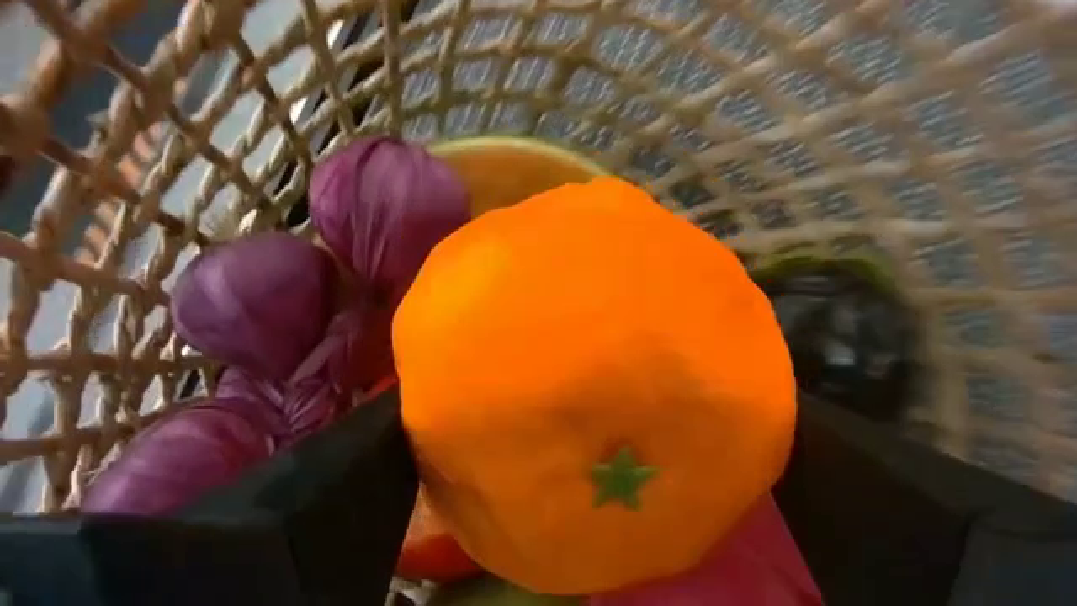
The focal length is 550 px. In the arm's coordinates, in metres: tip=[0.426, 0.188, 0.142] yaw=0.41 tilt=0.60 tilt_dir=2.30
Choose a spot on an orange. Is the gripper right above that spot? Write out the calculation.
Orange: at (593, 386)
Where the gripper would land: (593, 403)
Error right in the picture ≈ 0.005 m
Error up in the picture ≈ 0.001 m
Picture right, in the arm's axes = (cos(yaw), sin(yaw)) = (cos(0.41), sin(0.41)) = (0.917, 0.399)
Picture up, in the arm's axes = (-sin(yaw), cos(yaw)) = (-0.399, 0.917)
Move = error right · picture right + error up · picture up = 0.005 · (0.917, 0.399) + 0.001 · (-0.399, 0.917) = (0.004, 0.003) m
New position = tip + move = (0.426, 0.188) + (0.004, 0.003) = (0.430, 0.191) m
Length of the move = √(0.004² + 0.003²) = 0.005 m
Lined up (within 0.02 m)? 0.005 < 0.02, so yes
